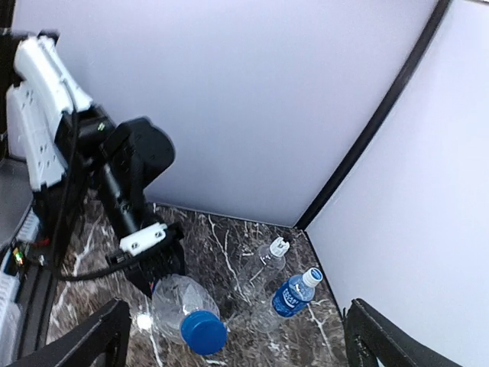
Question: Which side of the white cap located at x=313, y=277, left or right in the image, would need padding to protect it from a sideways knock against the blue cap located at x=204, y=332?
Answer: Left

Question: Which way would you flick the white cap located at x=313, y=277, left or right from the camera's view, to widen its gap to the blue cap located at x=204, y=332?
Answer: Right

